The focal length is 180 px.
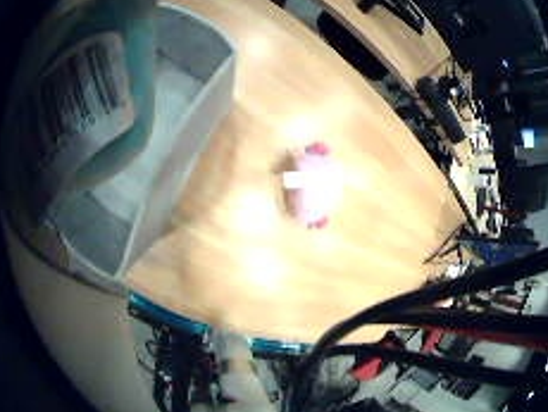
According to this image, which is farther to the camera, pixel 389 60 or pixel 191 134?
pixel 389 60

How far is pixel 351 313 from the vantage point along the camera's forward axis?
0.491 meters

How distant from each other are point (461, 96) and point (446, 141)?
0.975ft

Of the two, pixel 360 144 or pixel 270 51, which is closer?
pixel 270 51

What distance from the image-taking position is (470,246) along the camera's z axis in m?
0.508

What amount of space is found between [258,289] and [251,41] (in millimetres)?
563

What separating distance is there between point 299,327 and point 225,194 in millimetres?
402

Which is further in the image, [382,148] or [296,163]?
[382,148]

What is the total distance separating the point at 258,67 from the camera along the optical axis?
318 millimetres

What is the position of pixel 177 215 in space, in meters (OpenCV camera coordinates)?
(-0.190, 0.025, 0.344)

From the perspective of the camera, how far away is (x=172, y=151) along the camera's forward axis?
19.5 cm

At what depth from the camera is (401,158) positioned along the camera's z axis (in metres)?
0.443

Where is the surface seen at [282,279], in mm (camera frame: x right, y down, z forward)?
(14, 173, 417)

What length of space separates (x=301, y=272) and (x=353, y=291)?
0.196 metres

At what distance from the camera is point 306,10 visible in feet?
2.827

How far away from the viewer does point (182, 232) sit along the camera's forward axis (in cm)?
35.1

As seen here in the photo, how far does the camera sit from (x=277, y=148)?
0.362m

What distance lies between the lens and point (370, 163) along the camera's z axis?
420 mm

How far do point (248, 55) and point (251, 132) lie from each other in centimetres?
17.9

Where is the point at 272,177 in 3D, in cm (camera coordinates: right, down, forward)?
(-0.4, -5.8, 37.1)

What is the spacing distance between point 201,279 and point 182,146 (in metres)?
0.282
